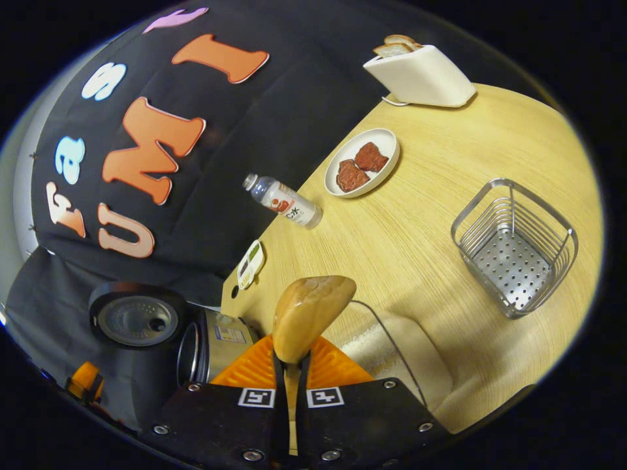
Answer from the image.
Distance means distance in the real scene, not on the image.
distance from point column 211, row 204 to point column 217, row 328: 20 in.
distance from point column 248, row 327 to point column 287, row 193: 13 in.
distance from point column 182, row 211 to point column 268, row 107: 20 in.
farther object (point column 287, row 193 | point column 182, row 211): Point column 182, row 211.
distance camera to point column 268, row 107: 20 in.
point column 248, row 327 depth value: 15 in.
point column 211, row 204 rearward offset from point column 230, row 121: 7 in.
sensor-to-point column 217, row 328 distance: 13 in.
